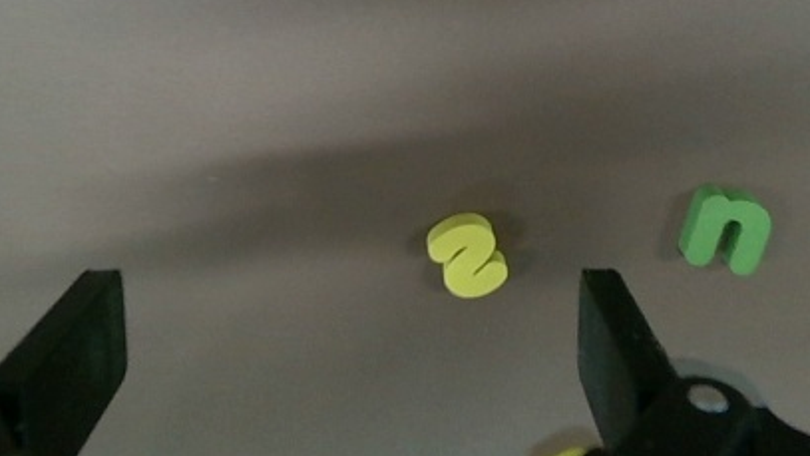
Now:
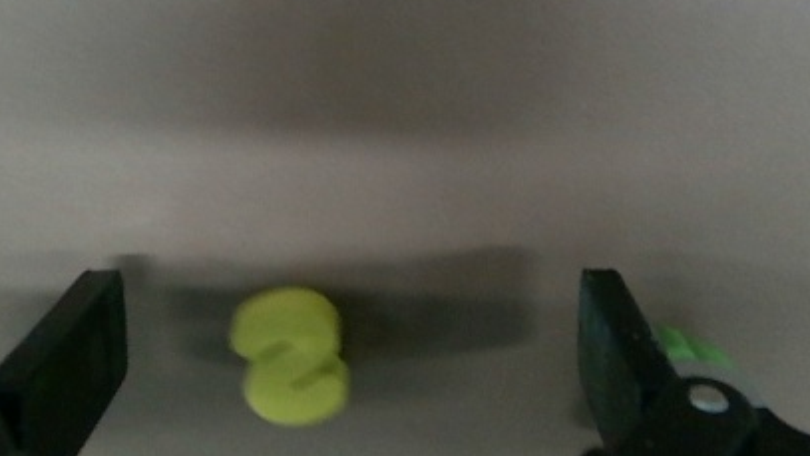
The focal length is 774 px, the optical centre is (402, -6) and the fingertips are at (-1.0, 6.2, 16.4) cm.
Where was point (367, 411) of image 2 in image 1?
[521, 278]
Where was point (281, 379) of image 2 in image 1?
[464, 269]
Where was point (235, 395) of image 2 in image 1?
[437, 284]
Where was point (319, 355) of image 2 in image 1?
[487, 251]
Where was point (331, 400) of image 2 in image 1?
[499, 276]
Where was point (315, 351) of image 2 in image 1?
[483, 249]
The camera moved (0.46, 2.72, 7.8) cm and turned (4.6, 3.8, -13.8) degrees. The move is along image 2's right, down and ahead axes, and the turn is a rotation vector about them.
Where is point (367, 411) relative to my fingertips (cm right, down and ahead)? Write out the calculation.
In image 1: (521, 278)
Lens distortion: small
With the camera's turn undone = (521, 278) rotated by (-4.6, -3.8, 13.8) degrees = (392, 363)
Parallax in y = 363 - 411 = -48 px
Pixels from centre = 363 - (-6) = 369 px
Depth = (focal length * move down - pixels from centre * move ahead) / parallax = (774 * 2.72 - 369 * 7.8) / (-48) = (2105.28 - 2878.2) / (-48) = -772.92 / (-48) = 16.1 cm
Right of the camera = (x - centre x) * depth / focal length = (367 - 402) * 16.1 / 774 = -0.7 cm
Down from the camera = (y - centre y) * depth / focal length = (411 - (-6)) * 16.1 / 774 = 8.7 cm
From the fingertips = (right, down, depth) - fingertips = (-0.7, 8.7, 16.1) - (-1.0, 6.2, 16.4) = (0.3, 2.5, -0.3) cm
Between the fingers? no
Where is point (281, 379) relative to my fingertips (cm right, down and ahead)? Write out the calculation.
In image 1: (464, 269)
Lens distortion: small
With the camera's turn undone = (464, 269) rotated by (-4.6, -3.8, 13.8) degrees = (337, 341)
Parallax in x = 337 - 281 = 56 px
Pixels from centre = 337 - 402 = -65 px
Depth = (focal length * move right - pixels from centre * move ahead) / parallax = (774 * 0.46 - (-65) * 7.8) / 56 = (356.04 - (-507)) / 56 = 863.04 / 56 = 15.4 cm
Right of the camera = (x - centre x) * depth / focal length = (281 - 402) * 15.4 / 774 = -2.4 cm
Down from the camera = (y - centre y) * depth / focal length = (379 - (-6)) * 15.4 / 774 = 7.7 cm
From the fingertips = (right, down, depth) - fingertips = (-2.4, 7.7, 15.4) - (-1.0, 6.2, 16.4) = (-1.4, 1.5, -1.0) cm
Between the fingers? maybe
